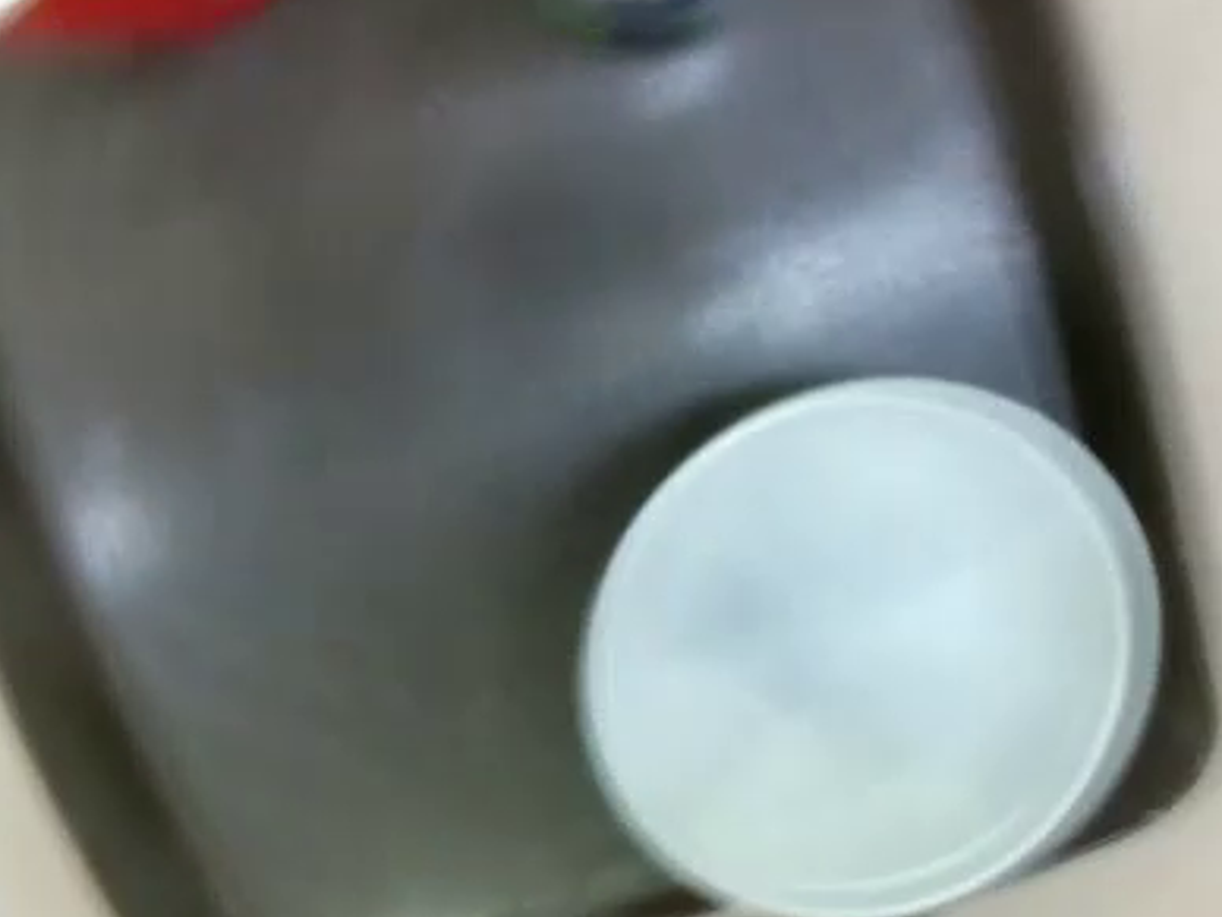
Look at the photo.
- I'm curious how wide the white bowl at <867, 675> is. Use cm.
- Approximately 15.5 centimeters
